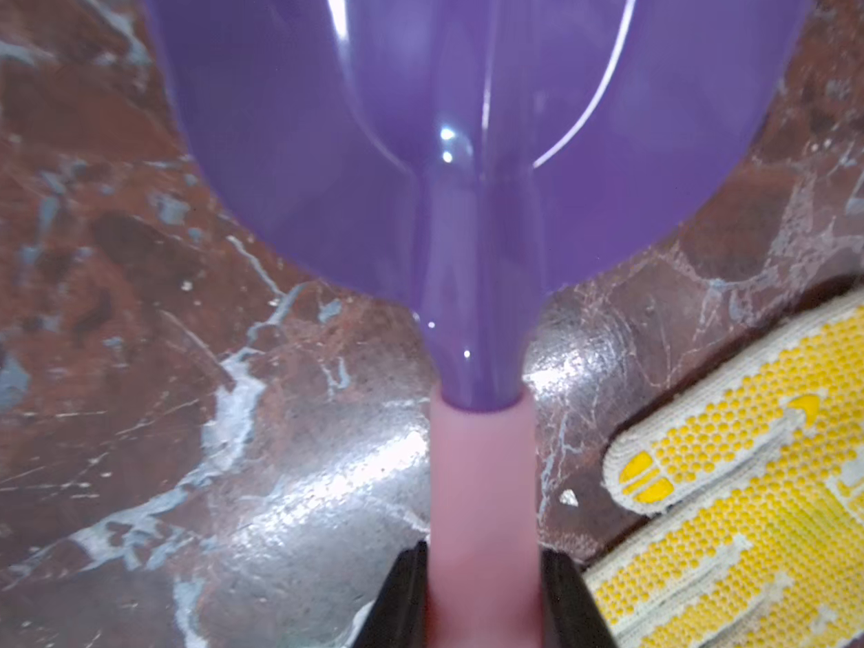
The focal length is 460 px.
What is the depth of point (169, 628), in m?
0.165
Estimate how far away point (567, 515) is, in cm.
16.6
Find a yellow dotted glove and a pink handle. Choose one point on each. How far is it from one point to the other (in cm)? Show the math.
Yellow dotted glove: at (824, 464), depth: about 15.8 cm
Pink handle: at (485, 562), depth: about 7.5 cm
Gap across the image: about 11.7 cm
Depth gap = 15.8 - 7.5 = 8.3 cm
Straight-line distance = sqrt(gap across the image^2 + depth gap^2) = sqrt(11.7^2 + 8.3^2) = 14.3 cm
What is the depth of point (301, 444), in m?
0.150
